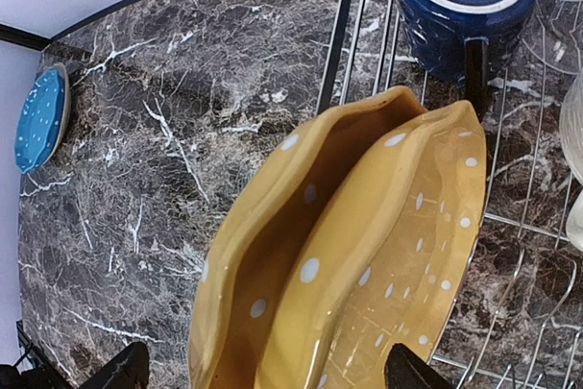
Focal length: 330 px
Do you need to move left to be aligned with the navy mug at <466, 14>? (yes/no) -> No.
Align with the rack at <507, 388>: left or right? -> Right.
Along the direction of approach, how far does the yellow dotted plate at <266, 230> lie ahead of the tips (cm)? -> 1.0 cm.
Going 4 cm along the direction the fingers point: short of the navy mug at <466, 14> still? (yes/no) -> Yes.
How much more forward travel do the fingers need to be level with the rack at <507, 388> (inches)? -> 1.6 in.
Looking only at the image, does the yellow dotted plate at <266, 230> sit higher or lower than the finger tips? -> Higher.
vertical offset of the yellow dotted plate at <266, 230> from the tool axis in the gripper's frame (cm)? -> 4.4 cm up.
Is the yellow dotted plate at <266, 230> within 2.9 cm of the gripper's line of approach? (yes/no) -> No.
